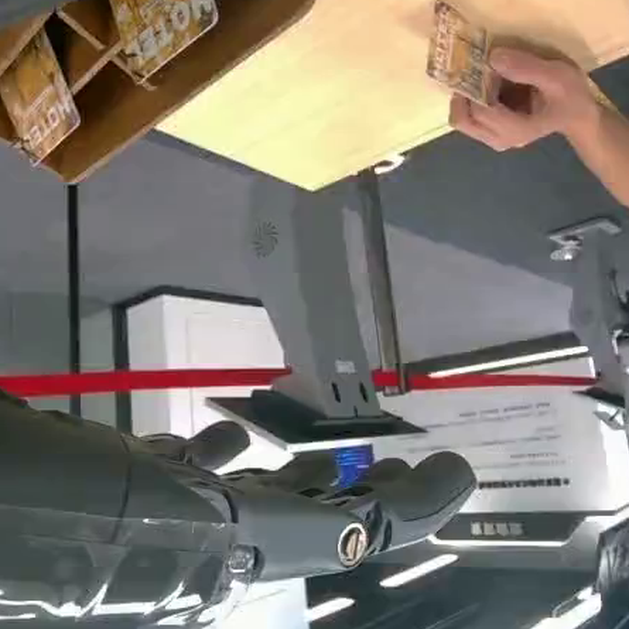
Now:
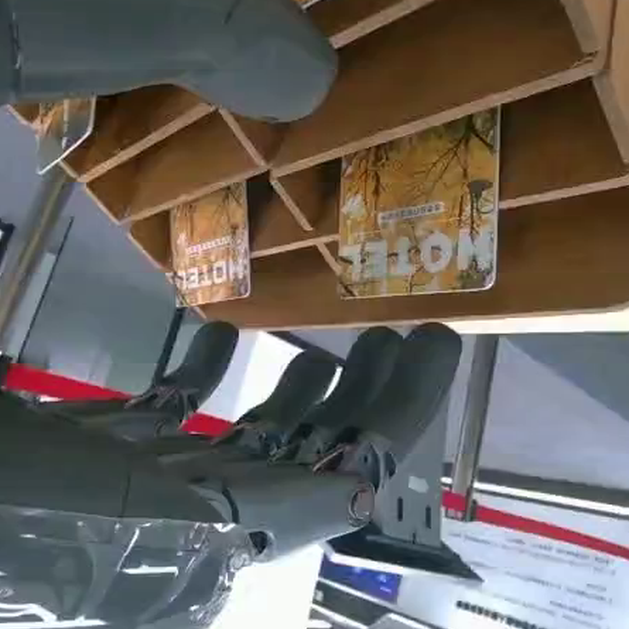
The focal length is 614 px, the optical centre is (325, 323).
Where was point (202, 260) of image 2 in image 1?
[38, 116]
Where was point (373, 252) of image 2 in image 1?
[145, 38]
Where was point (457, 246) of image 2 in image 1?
[190, 4]
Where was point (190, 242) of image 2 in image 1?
[23, 108]
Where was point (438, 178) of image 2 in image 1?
out of view
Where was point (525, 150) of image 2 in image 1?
out of view
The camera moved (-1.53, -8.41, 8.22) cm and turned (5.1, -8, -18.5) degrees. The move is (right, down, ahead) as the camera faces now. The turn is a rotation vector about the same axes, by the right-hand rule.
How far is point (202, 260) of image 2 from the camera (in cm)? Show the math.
Match in image 1: (38, 116)
Lens distortion: small
With the camera's turn undone = (38, 116) rotated by (-5.1, 8, 18.5) degrees = (207, 122)
Shift in y = 122 - 260 = -138 px
Pixels from centre = 122 - 323 = -201 px
Depth = (focal length * move down - pixels from centre * move ahead) / shift = (614 * (-8.41) - (-201) * 8.22) / (-138) = (-5163.74 - (-1652.22)) / (-138) = -3511.52 / (-138) = 25.4 cm
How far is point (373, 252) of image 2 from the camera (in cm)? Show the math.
Match in image 1: (145, 38)
Lens distortion: small
With the camera's turn undone = (145, 38) rotated by (-5.1, 8, 18.5) degrees = (323, 80)
Shift in y = 80 - 252 = -172 px
Pixels from centre = 80 - 323 = -243 px
Depth = (focal length * move down - pixels from centre * move ahead) / shift = (614 * (-8.41) - (-243) * 8.22) / (-172) = (-5163.74 - (-1997.46)) / (-172) = -3166.28 / (-172) = 18.4 cm
